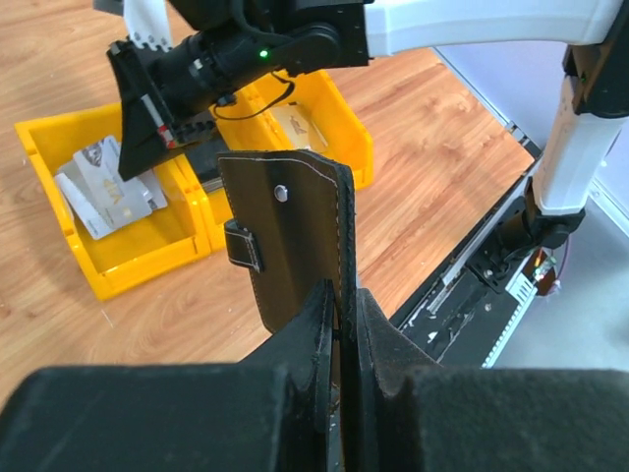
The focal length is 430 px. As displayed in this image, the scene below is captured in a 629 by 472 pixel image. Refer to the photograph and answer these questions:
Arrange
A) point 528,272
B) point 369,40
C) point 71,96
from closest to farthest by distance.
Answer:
point 369,40
point 71,96
point 528,272

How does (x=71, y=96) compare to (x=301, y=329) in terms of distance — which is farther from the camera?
(x=71, y=96)

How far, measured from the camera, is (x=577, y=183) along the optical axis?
46.1 cm

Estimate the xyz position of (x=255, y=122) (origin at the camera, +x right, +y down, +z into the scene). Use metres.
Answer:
(-0.071, -0.137, 0.522)

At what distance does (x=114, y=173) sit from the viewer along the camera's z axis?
1.569 ft

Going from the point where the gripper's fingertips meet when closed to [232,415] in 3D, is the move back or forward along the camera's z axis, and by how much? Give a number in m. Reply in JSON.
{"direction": "back", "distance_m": 0.115}

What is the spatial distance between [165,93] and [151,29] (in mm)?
67

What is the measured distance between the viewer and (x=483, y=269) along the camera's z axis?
0.623 meters

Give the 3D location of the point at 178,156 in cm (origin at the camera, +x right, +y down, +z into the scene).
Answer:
(-14.3, -8.4, 46.3)

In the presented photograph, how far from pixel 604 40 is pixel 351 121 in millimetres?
314

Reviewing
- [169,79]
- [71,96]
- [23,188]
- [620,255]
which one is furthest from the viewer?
[620,255]

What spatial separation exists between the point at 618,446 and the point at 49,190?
1.528 ft

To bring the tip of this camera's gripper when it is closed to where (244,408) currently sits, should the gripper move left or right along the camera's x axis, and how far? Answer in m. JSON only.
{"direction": "left", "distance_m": 0.017}

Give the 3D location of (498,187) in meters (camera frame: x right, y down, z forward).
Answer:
(0.320, -0.084, 0.712)

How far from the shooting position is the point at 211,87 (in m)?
0.373

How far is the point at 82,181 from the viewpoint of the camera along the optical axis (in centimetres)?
47.6

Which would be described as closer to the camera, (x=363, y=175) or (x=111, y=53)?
(x=111, y=53)

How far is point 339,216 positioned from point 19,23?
2.066 feet

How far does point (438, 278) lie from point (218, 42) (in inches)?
16.41

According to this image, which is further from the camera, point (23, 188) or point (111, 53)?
point (23, 188)

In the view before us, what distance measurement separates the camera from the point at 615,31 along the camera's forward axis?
284mm

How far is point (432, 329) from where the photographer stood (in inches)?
22.06

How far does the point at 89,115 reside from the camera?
45.2 centimetres

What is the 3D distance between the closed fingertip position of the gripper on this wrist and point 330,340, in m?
0.052

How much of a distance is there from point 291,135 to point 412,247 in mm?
234

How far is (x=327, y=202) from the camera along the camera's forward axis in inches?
4.93

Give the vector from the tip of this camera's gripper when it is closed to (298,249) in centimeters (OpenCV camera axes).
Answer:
(-1.7, -1.5, 0.6)
